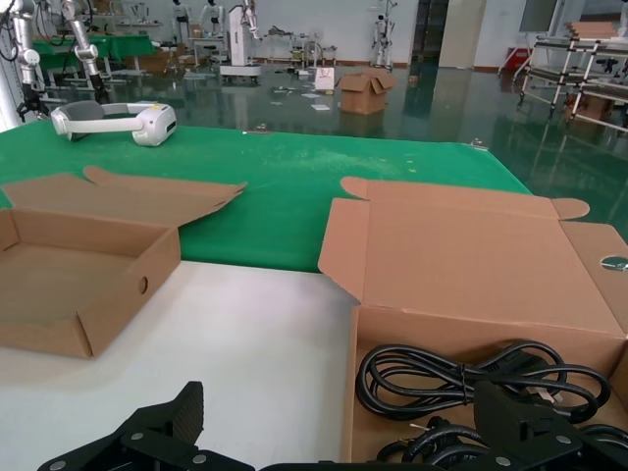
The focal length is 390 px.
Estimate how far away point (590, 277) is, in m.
0.374
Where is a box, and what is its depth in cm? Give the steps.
Pixel: (365, 88)
Edge pixels: (367, 69), (367, 113)
Size in the image = 113 - 69 = 44 px
True size ≈ 37.6 cm
Distance = focal length · true size / size in the image = 390 · 37.6 / 44 = 333.3 cm
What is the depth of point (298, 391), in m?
0.326
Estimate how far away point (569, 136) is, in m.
3.357
